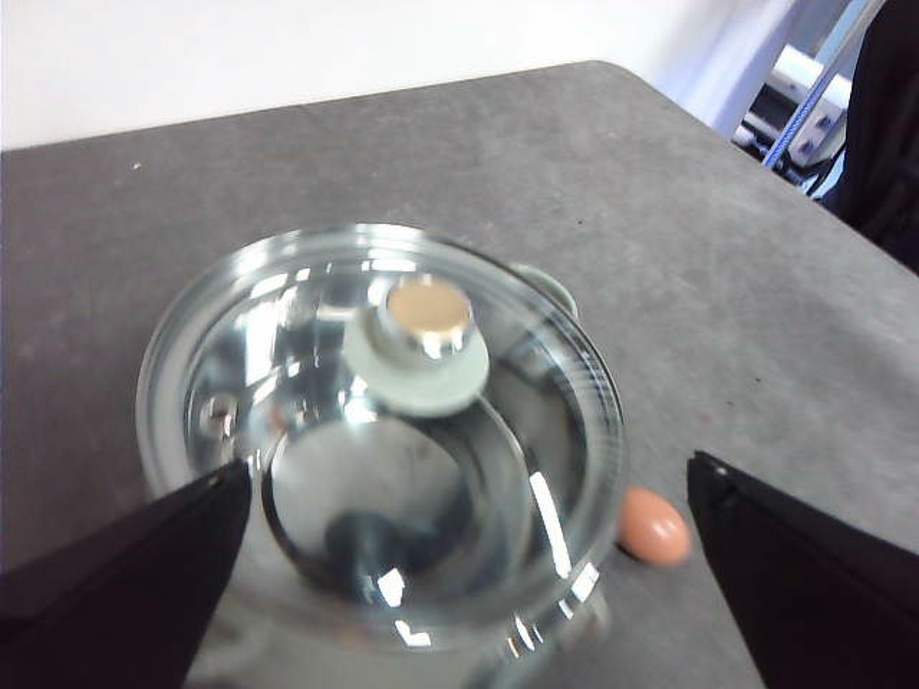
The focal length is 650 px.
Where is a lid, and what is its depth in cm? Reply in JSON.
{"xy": [461, 491], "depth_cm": 43.1}
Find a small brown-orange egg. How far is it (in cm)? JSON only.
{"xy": [652, 527], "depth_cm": 43.6}
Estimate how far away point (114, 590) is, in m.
0.088
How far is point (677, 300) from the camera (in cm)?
65.7
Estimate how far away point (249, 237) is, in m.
0.570
